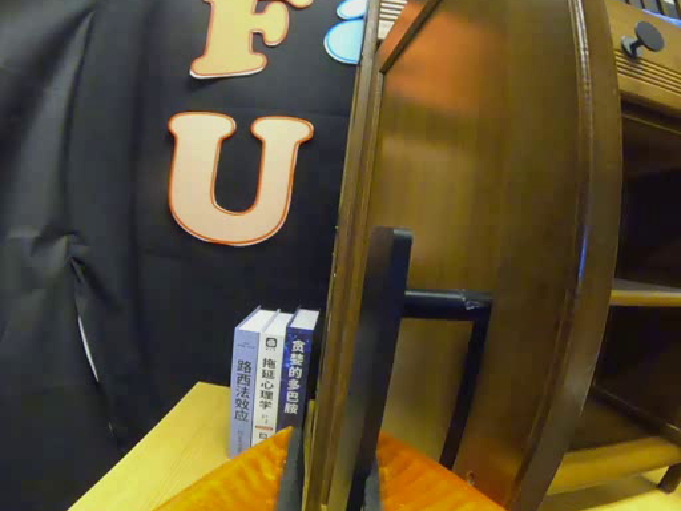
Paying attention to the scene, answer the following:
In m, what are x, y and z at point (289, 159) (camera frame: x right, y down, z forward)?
(-0.105, -0.222, 0.842)

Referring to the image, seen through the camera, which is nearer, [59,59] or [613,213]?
[613,213]

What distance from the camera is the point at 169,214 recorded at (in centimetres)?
89.2

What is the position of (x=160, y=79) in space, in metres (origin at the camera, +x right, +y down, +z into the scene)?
(-0.424, -0.460, 0.853)

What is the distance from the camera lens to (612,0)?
33.1cm

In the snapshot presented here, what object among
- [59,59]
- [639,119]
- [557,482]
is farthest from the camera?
[59,59]

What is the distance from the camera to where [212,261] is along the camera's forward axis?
895mm

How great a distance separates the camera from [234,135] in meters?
0.847

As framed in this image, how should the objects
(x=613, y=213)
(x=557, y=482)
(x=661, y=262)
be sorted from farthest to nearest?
1. (x=661, y=262)
2. (x=557, y=482)
3. (x=613, y=213)

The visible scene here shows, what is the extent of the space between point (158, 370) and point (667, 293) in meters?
1.046

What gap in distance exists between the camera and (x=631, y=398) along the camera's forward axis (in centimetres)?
59.6

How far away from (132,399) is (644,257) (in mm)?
1214

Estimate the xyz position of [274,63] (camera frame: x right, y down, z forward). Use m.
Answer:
(-0.144, -0.470, 0.828)

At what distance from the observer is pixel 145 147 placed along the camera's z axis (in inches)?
34.56

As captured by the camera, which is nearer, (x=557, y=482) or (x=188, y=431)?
(x=557, y=482)

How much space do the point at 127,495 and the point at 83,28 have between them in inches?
42.98

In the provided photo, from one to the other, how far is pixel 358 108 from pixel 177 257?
695 millimetres

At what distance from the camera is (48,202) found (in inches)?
29.01

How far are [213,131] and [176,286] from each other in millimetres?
403

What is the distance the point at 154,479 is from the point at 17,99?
0.810 metres

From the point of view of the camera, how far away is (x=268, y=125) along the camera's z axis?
0.836m

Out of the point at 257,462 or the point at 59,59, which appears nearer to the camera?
the point at 257,462

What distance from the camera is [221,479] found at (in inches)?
3.77
